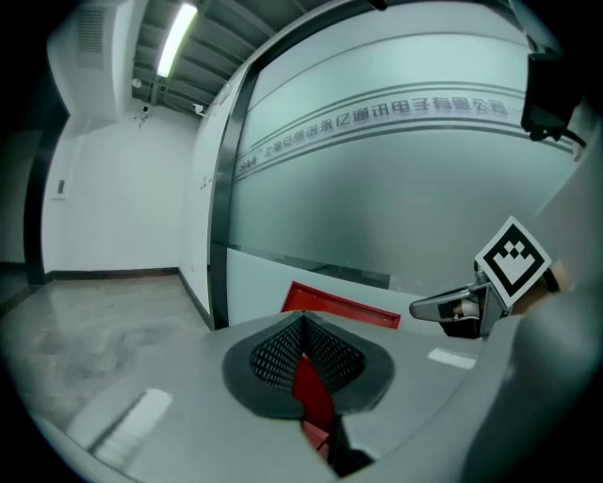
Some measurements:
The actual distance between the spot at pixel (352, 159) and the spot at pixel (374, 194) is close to 0.134 metres.
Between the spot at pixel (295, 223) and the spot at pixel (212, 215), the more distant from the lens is the spot at pixel (212, 215).
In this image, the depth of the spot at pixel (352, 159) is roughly 0.393 metres.
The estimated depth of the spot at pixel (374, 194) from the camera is 0.362 metres.
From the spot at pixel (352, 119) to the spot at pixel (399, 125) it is 0.160 metres.
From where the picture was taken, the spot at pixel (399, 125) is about 0.301 metres away.
